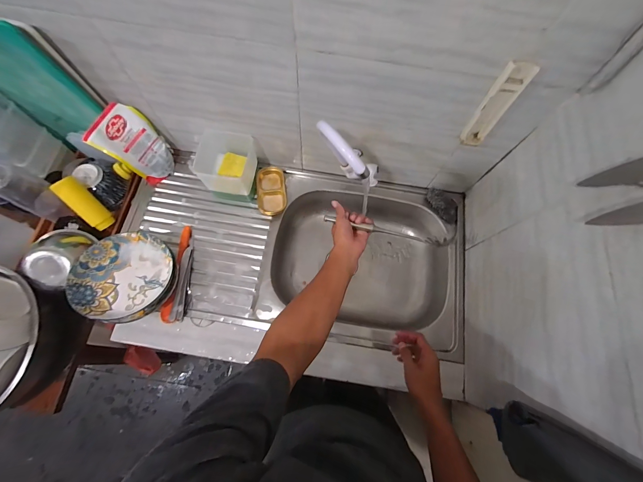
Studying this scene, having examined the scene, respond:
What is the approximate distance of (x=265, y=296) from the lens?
768 mm

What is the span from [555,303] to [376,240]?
535 millimetres

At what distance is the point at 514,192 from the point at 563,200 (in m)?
0.147

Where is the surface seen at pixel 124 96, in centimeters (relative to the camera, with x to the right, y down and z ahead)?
(-50.5, -37.1, 71.3)

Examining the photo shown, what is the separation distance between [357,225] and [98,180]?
74.8 centimetres

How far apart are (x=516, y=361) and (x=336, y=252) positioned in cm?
40.6

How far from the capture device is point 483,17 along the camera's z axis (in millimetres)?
414

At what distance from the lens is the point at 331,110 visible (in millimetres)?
641

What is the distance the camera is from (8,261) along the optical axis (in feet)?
2.585

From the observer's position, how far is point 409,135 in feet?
2.201

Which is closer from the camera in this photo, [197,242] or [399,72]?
[399,72]

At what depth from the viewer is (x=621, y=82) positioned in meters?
0.420

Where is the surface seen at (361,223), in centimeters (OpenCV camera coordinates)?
(9.3, -4.1, 64.7)

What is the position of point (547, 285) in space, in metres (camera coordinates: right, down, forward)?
(0.404, 0.079, 0.497)

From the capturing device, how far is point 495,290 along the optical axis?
0.641 metres

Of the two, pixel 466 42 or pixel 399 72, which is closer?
pixel 466 42

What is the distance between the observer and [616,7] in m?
0.382

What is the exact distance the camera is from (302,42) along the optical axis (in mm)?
503

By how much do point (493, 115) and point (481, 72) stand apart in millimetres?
109

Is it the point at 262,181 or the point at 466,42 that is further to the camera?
the point at 262,181

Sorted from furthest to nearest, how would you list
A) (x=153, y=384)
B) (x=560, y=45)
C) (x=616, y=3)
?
(x=153, y=384) > (x=560, y=45) > (x=616, y=3)

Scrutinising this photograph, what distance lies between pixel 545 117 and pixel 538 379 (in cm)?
50.6

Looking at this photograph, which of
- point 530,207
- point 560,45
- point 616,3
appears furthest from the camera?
point 530,207
